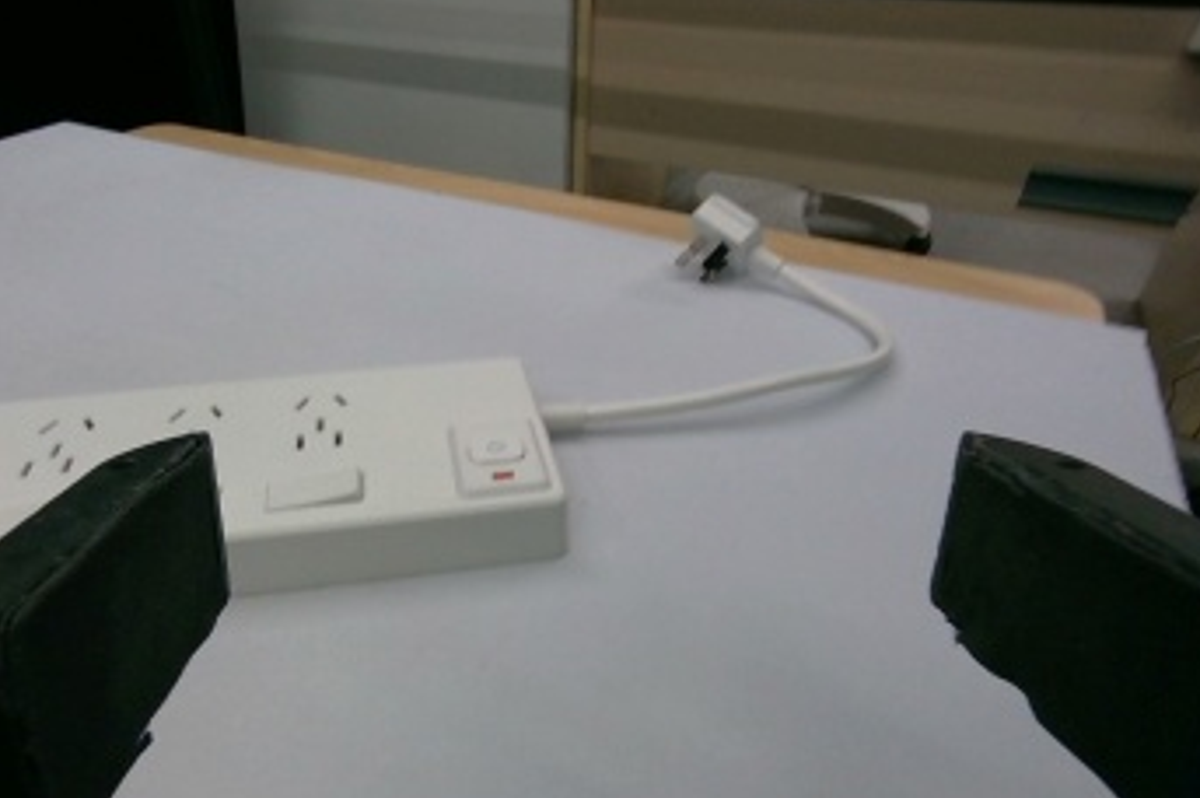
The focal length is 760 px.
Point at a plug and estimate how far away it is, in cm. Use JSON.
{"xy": [725, 246], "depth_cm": 39.1}
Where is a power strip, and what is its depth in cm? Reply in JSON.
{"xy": [390, 477], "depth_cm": 23.9}
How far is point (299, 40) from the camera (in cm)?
169.2
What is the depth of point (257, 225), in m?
0.474
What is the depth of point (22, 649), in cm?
5.9
